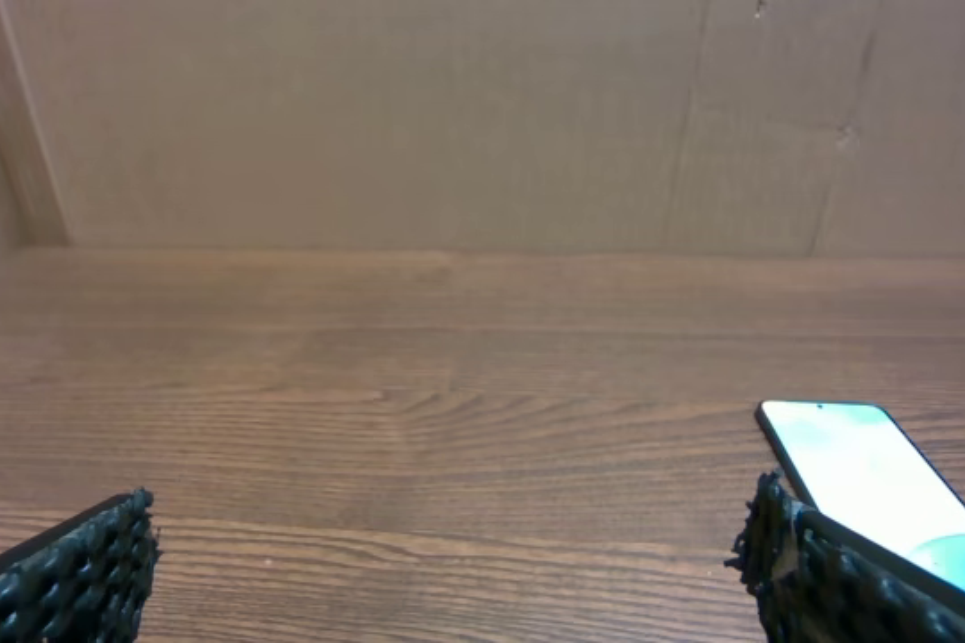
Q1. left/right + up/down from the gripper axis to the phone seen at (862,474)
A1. Right: 23.7 centimetres, then down: 14.2 centimetres

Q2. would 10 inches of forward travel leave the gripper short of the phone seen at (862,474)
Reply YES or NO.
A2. NO

